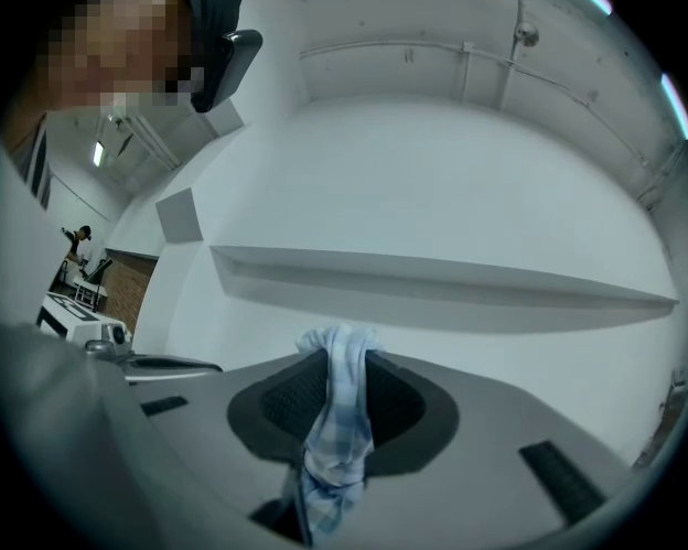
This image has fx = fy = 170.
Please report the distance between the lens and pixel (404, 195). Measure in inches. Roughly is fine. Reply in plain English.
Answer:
About 17 inches from the camera.
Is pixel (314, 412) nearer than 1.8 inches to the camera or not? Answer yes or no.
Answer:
No.
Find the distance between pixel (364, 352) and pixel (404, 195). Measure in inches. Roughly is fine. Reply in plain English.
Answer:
Close to 19 inches.
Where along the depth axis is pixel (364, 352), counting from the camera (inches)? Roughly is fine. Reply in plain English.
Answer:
Its depth is about 4 inches.
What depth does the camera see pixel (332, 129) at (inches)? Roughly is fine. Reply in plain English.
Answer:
I'd estimate 28 inches.
